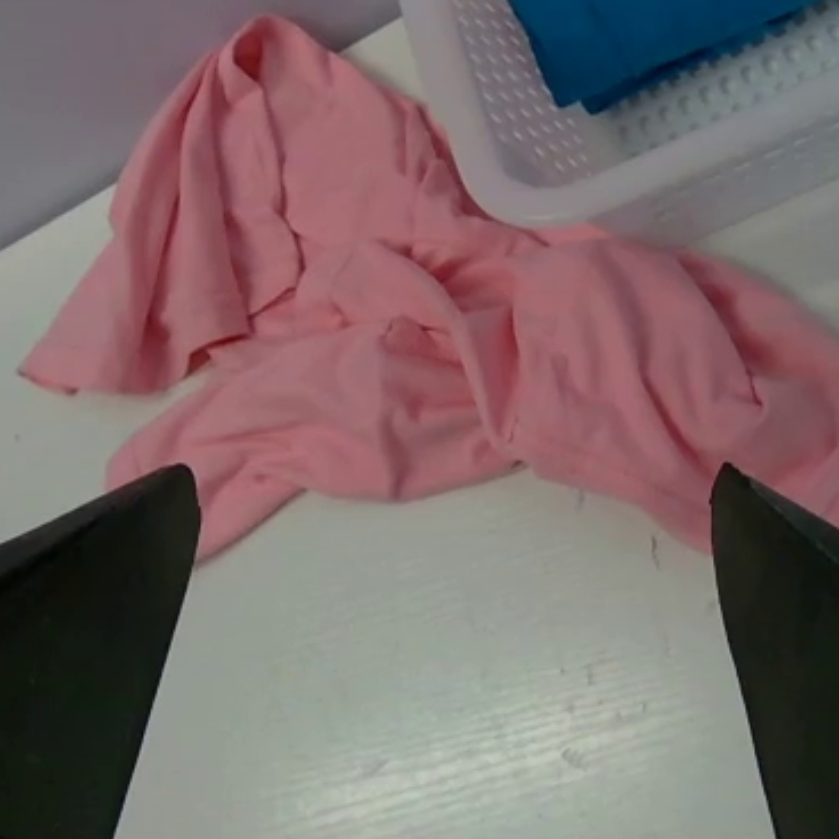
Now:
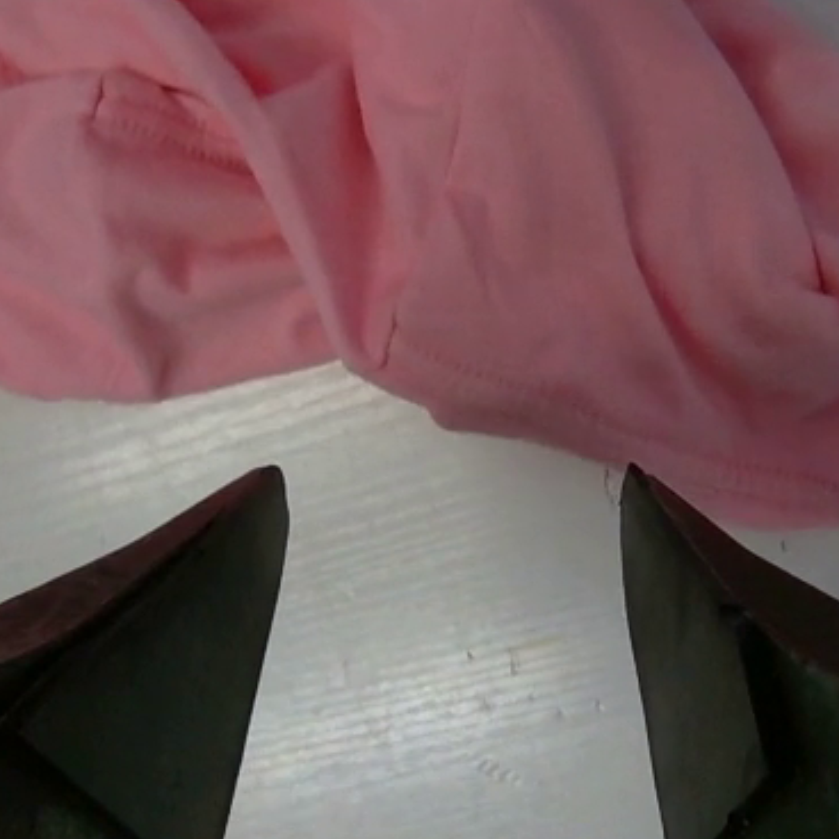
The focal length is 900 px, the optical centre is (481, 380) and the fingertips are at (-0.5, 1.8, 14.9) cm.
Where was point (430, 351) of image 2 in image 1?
[534, 431]
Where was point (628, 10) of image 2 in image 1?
[649, 270]
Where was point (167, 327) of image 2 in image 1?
[405, 447]
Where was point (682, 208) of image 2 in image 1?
[671, 360]
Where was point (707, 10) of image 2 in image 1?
[701, 277]
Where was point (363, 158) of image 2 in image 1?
[513, 346]
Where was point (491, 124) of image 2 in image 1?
[571, 318]
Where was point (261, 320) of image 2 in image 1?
[457, 446]
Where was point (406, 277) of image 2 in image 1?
[525, 395]
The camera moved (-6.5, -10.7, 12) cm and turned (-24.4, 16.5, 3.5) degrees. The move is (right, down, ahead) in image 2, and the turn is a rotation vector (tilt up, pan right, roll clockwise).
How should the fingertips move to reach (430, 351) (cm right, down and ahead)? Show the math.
Match in image 1: (534, 431)
Lens distortion: small
With the camera's turn undone = (534, 431) rotated by (24.4, -16.5, -3.5) degrees = (252, 30)
Parallax in y = 30 - 351 = -321 px
Pixels from centre = 30 - 380 = -350 px
Depth = (focal length × move down - pixels from centre × move ahead) / parallax = (900 × (-10.7) - (-350) × 12) / (-321) = (-9630 - (-4200)) / (-321) = -5430 / (-321) = 16.9 cm
Right of the camera = (x - centre x) × depth / focal length = (430 - 481) × 16.9 / 900 = -1.0 cm
Down from the camera = (y - centre y) × depth / focal length = (351 - 380) × 16.9 / 900 = -0.5 cm
From the fingertips = (right, down, depth) - fingertips = (-1.0, -0.5, 16.9) - (-0.5, 1.8, 14.9) = (-0.5, -2.3, 2.0) cm
Between the fingers? no
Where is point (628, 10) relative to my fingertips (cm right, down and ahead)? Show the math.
Match in image 1: (649, 270)
Lens distortion: small
With the camera's turn undone = (649, 270) rotated by (24.4, -16.5, -3.5) degrees = (368, -171)
Parallax in x = 368 - 628 = -260 px
Pixels from centre = 368 - 481 = -113 px
Depth = (focal length × move right - pixels from centre × move ahead) / parallax = (900 × (-6.5) - (-113) × 12) / (-260) = (-5850 - (-1356)) / (-260) = -4494 / (-260) = 17.3 cm
Right of the camera = (x - centre x) × depth / focal length = (628 - 481) × 17.3 / 900 = 2.8 cm
Down from the camera = (y - centre y) × depth / focal length = (10 - 380) × 17.3 / 900 = -7.1 cm
From the fingertips = (right, down, depth) - fingertips = (2.8, -7.1, 17.3) - (-0.5, 1.8, 14.9) = (3.3, -8.9, 2.4) cm
Between the fingers? no
